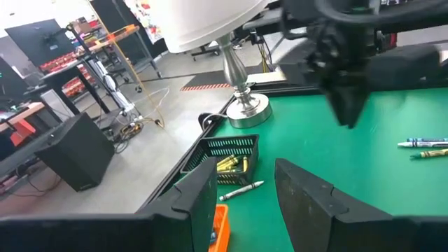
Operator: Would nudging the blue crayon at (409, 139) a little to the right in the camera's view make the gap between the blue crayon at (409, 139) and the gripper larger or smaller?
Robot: larger
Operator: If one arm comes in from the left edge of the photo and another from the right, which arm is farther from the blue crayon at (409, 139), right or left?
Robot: left
